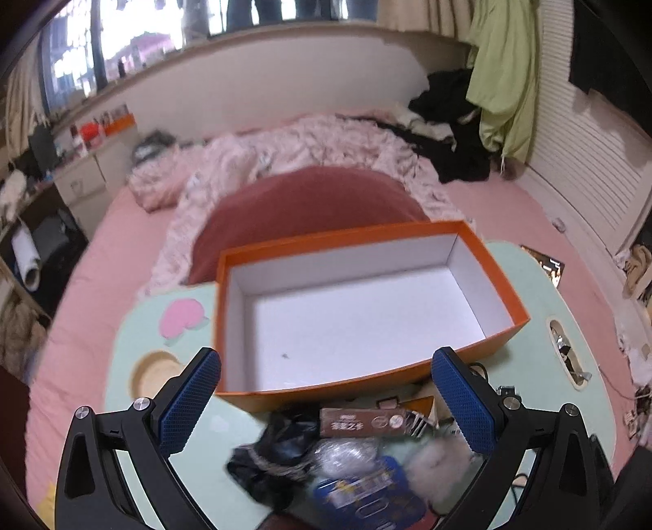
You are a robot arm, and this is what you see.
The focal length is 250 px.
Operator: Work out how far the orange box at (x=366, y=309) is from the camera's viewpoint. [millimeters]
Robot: 240
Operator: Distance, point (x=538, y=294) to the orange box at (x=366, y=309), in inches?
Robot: 9.3
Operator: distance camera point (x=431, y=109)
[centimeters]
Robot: 95.8
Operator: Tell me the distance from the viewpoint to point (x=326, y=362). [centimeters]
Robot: 20.7
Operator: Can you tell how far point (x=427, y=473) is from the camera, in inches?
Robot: 4.8
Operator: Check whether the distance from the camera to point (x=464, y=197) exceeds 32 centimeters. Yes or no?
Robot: Yes.
